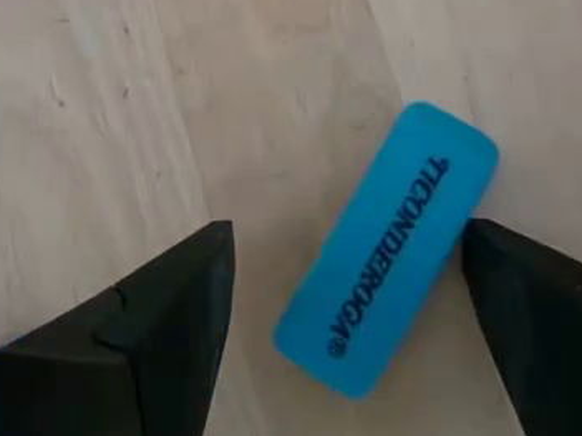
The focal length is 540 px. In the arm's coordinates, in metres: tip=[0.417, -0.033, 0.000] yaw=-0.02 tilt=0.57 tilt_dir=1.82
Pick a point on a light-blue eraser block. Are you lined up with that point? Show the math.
Light-blue eraser block: at (345, 325)
Where the gripper would land: (349, 240)
Offset right in the picture ≈ 0.000 m
Offset up in the picture ≈ -0.015 m
Picture right, in the arm's axes = (cos(yaw), sin(yaw)) = (cos(-0.02), sin(-0.02)) = (1.000, -0.020)
Picture up, in the arm's axes = (-sin(yaw), cos(yaw)) = (0.020, 1.000)
Move = offset right × picture right + offset up × picture up = 0.000 × (1.000, -0.020) + (-0.015) × (0.020, 1.000) = (0.000, -0.015) m
Goal = tip + move = (0.417, -0.033) + (0.000, -0.015) = (0.417, -0.048) m
Distance to move = √(0.000² + (-0.015)²) = 0.015 m
Lined up (within 0.02 m)? 0.015 < 0.02, so yes
